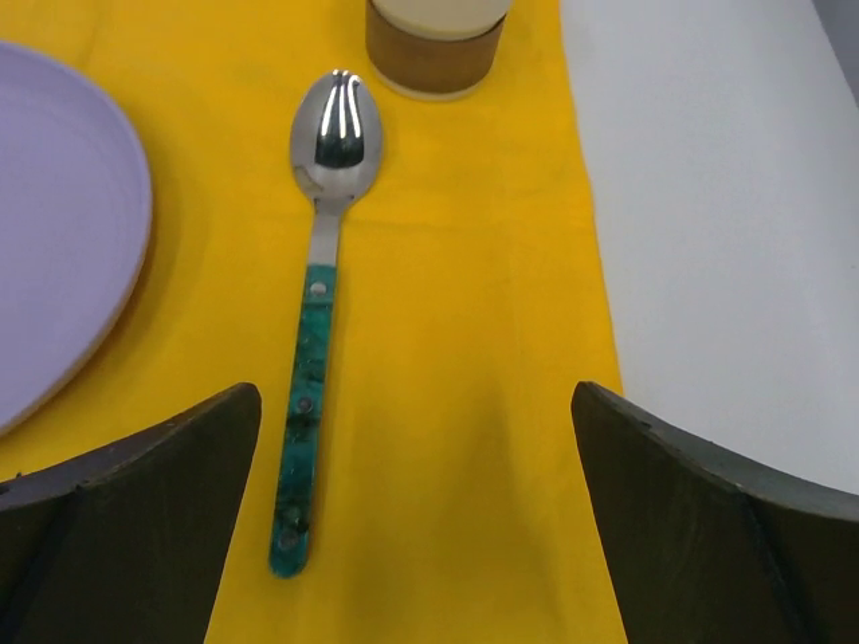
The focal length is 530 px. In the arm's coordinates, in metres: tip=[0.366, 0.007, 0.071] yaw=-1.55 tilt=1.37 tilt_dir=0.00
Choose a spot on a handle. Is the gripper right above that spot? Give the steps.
Handle: pixel (287, 557)
Going straight down, the gripper lands at: (403, 448)
Gap right in the picture: about -0.038 m
Gap up in the picture: about -0.038 m
Picture right, in the arm's axes = (cos(yaw), sin(yaw)) = (cos(-1.55), sin(-1.55)) = (0.021, -1.000)
Picture up, in the arm's axes = (-sin(yaw), cos(yaw)) = (1.000, 0.021)
Move = gap right * picture right + gap up * picture up = -0.038 * (0.021, -1.000) + (-0.038) * (1.000, 0.021) = (-0.039, 0.037) m
New position = tip + move = (0.366, 0.007) + (-0.039, 0.037) = (0.327, 0.044) m
Length of the move = sqrt((-0.039)^2 + 0.037^2) = 0.054 m
Lined up (within 0.02 m)? 0.054 >= 0.02, so no
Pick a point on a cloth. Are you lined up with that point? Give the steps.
Cloth: pixel (454, 530)
Going straight down, the gripper lands at: (403, 448)
Gap right in the picture: about 0.018 m
Gap up in the picture: about -0.028 m
Picture right, in the arm's axes = (cos(yaw), sin(yaw)) = (cos(-1.55), sin(-1.55)) = (0.021, -1.000)
Picture up, in the arm's axes = (-sin(yaw), cos(yaw)) = (1.000, 0.021)
Move = gap right * picture right + gap up * picture up = 0.018 * (0.021, -1.000) + (-0.028) * (1.000, 0.021) = (-0.028, -0.019) m
New position = tip + move = (0.366, 0.007) + (-0.028, -0.019) = (0.338, -0.012) m
Length of the move = sqrt((-0.028)^2 + (-0.019)^2) = 0.034 m
Lined up (within 0.02 m)? 0.034 >= 0.02, so no
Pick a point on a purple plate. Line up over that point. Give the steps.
Purple plate: pixel (75, 191)
Going straight down, the gripper lands at: (403, 448)
Gap right in the picture: about -0.142 m
Gap up in the picture: about 0.100 m
Picture right, in the arm's axes = (cos(yaw), sin(yaw)) = (cos(-1.55), sin(-1.55)) = (0.021, -1.000)
Picture up, in the arm's axes = (-sin(yaw), cos(yaw)) = (1.000, 0.021)
Move = gap right * picture right + gap up * picture up = -0.142 * (0.021, -1.000) + 0.100 * (1.000, 0.021) = (0.097, 0.144) m
New position = tip + move = (0.366, 0.007) + (0.097, 0.144) = (0.463, 0.151) m
Length of the move = sqrt(0.097^2 + 0.144^2) = 0.174 m
Lined up before moving (within 0.02 m)? 0.174 >= 0.02, so no
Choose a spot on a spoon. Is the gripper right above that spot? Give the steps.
Spoon: pixel (336, 141)
Going straight down, the gripper lands at: (403, 448)
Gap right in the picture: about -0.034 m
Gap up in the picture: about 0.126 m
Picture right, in the arm's axes = (cos(yaw), sin(yaw)) = (cos(-1.55), sin(-1.55)) = (0.021, -1.000)
Picture up, in the arm's axes = (-sin(yaw), cos(yaw)) = (1.000, 0.021)
Move = gap right * picture right + gap up * picture up = -0.034 * (0.021, -1.000) + 0.126 * (1.000, 0.021) = (0.125, 0.037) m
New position = tip + move = (0.366, 0.007) + (0.125, 0.037) = (0.491, 0.044) m
Length of the move = sqrt(0.125^2 + 0.037^2) = 0.130 m
Lined up (within 0.02 m)? 0.130 >= 0.02, so no
